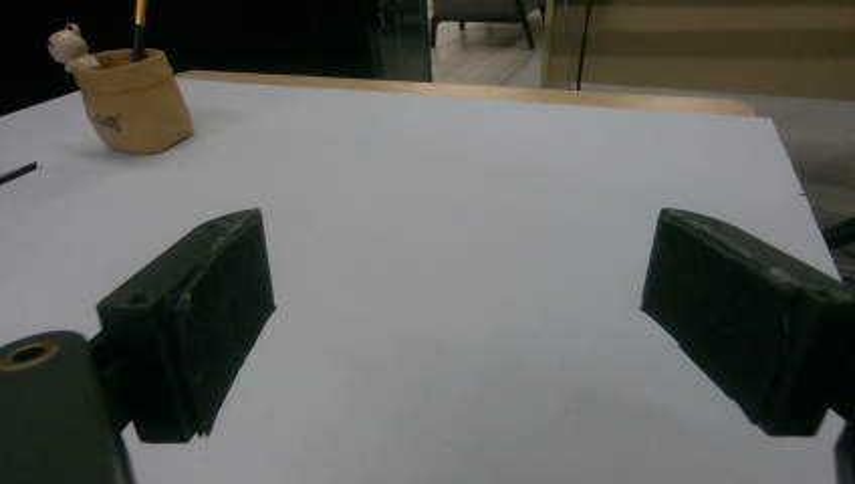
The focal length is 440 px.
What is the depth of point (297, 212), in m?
0.298
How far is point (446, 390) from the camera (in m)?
0.179
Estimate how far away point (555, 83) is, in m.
1.554
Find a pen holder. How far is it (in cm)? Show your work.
Pixel: (138, 113)
Edge pixels: (89, 118), (177, 83)
Size in pixels = √((177 - 89)² + (118 - 83)²) = 95 px
True size ≈ 8.1 cm
Distance from the camera = focal length × true size / size in pixels = 440 × 8.1 / 95 = 37.5 cm
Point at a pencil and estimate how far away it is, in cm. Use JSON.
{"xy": [138, 45], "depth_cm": 39.5}
